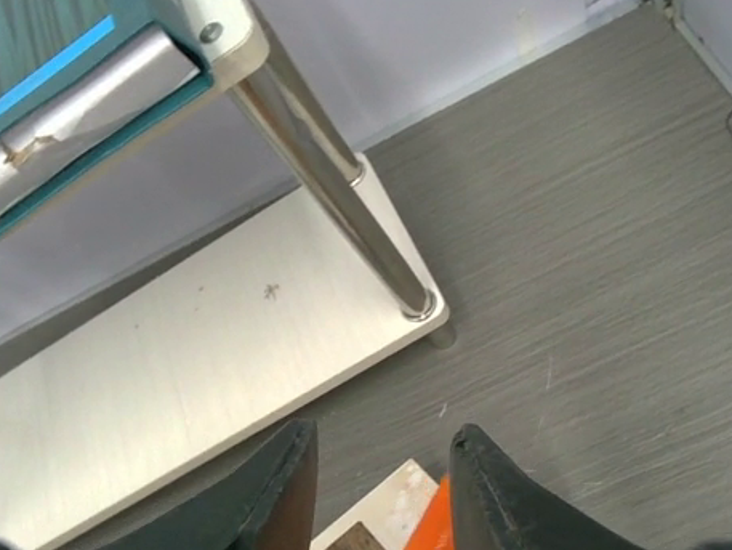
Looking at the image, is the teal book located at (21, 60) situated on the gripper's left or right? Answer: left
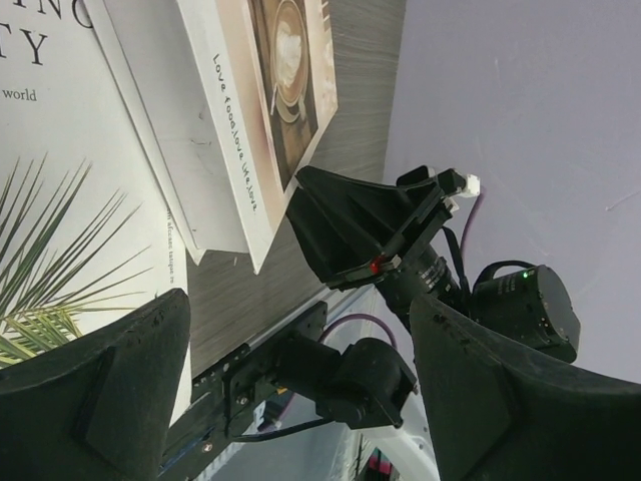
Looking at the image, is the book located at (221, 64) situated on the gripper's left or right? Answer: left
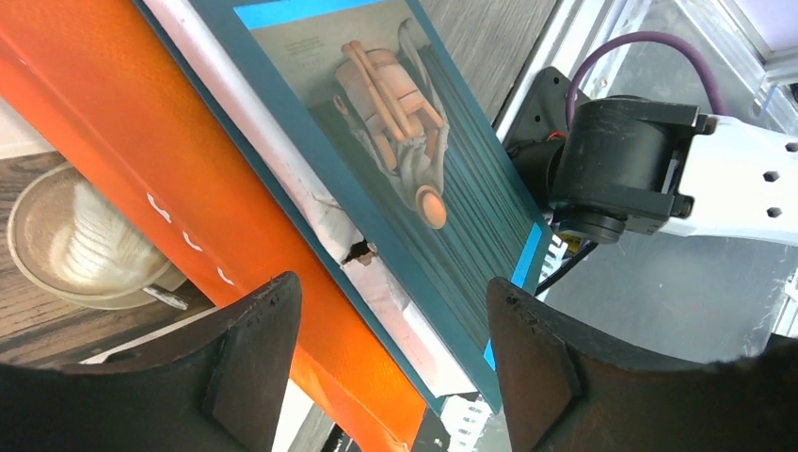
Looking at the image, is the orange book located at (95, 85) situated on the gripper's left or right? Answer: left
